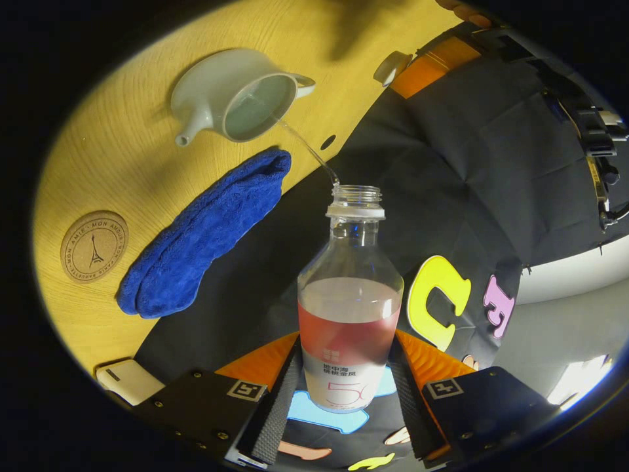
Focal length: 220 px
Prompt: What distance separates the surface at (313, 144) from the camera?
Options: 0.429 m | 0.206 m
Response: 0.429 m

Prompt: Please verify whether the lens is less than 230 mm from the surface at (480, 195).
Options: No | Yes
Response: No

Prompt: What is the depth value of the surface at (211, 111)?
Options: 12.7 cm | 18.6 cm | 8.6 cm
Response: 8.6 cm

